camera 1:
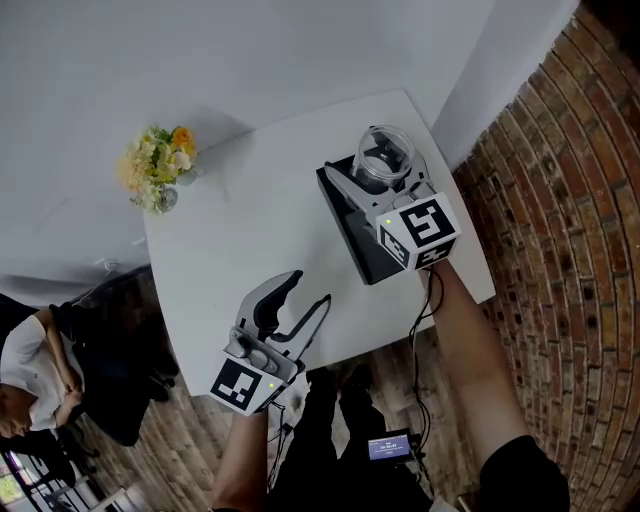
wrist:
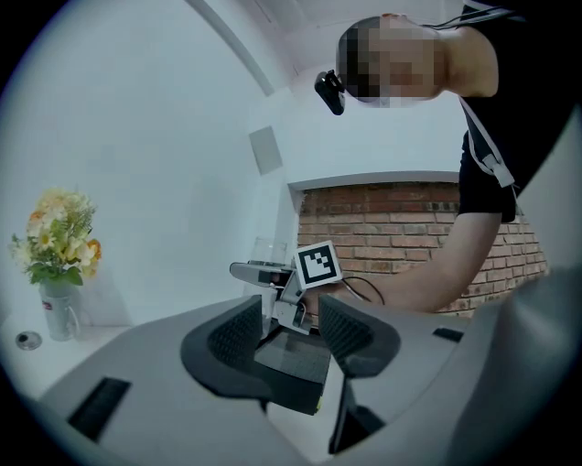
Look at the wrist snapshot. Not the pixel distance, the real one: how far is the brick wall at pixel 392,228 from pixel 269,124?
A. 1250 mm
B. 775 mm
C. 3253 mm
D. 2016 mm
B

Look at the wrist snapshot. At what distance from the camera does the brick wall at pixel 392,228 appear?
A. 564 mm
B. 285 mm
A

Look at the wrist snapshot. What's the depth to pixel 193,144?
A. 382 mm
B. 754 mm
A

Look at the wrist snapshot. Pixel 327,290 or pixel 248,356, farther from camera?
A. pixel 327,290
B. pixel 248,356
A

